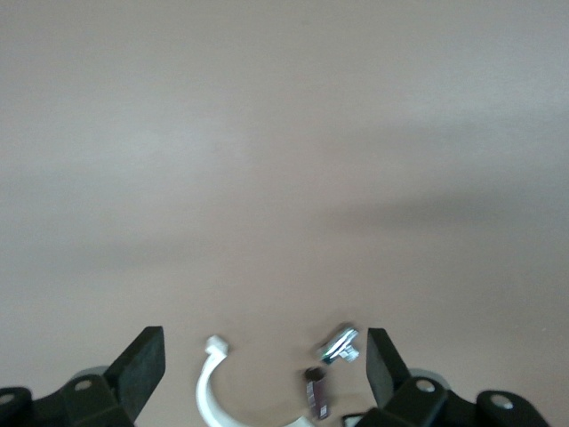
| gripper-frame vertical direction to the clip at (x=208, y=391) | Down |
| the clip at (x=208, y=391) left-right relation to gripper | Left |
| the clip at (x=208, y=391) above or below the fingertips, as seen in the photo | Below |
